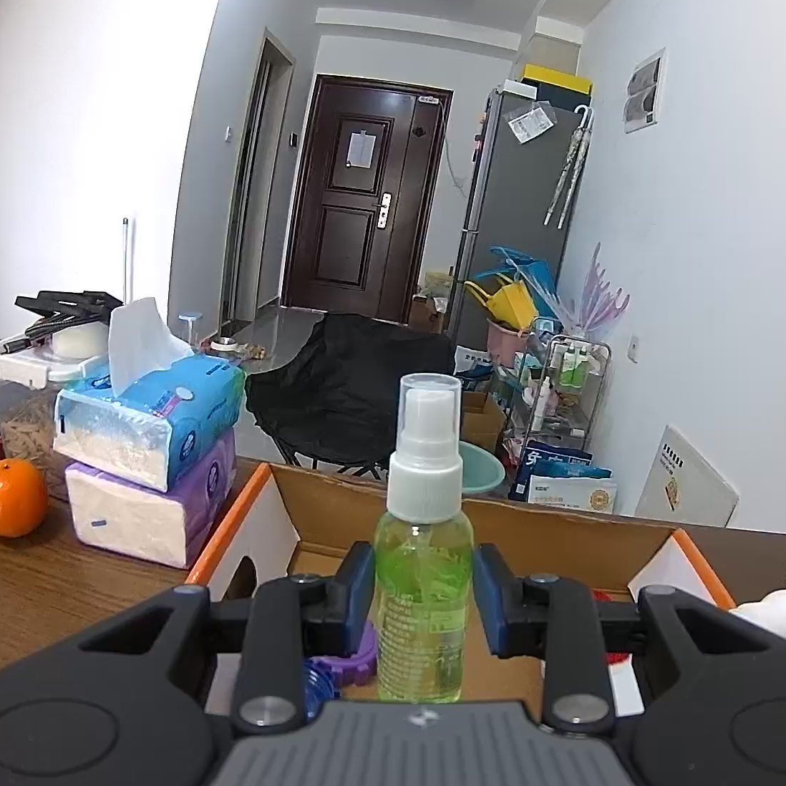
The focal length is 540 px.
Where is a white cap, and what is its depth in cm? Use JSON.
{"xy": [427, 460], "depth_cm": 14.4}
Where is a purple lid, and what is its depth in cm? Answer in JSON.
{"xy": [351, 671], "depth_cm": 27.9}
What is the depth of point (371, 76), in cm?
374.6
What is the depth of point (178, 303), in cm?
254.2
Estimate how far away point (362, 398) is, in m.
1.631
